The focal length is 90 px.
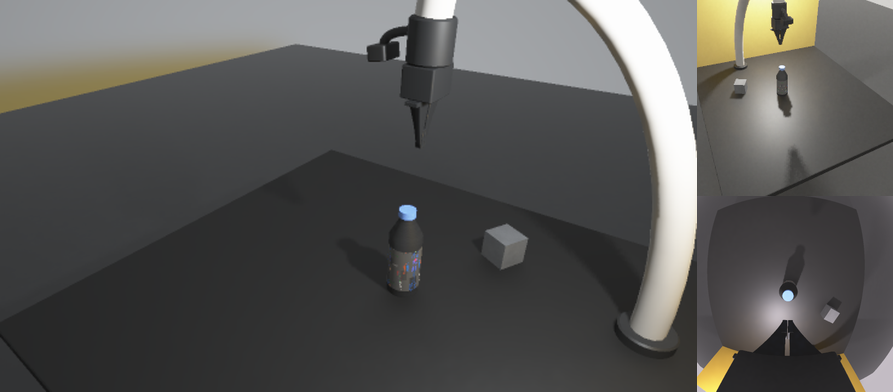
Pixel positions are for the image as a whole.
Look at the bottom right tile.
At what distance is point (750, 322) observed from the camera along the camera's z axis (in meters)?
0.453

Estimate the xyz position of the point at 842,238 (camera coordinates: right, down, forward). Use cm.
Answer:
(24.9, -27.4, 37.7)

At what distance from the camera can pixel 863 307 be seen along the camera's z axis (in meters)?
1.300

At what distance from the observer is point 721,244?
345 mm

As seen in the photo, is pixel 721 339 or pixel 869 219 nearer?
pixel 721 339

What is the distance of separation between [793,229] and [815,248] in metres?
0.139

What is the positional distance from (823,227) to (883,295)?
6.430 ft

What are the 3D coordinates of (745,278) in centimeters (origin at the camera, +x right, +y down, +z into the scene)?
(-24.0, -7.2, 39.9)

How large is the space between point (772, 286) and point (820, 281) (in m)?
0.227

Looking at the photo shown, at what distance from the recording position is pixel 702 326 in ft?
4.144

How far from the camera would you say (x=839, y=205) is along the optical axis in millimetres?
324

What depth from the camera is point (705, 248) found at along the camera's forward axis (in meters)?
0.925

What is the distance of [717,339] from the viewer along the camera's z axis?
134.1 centimetres

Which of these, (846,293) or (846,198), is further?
(846,198)

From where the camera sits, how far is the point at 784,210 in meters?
0.329

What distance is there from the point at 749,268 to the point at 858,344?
2.344 m

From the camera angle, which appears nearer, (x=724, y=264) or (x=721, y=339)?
(x=724, y=264)
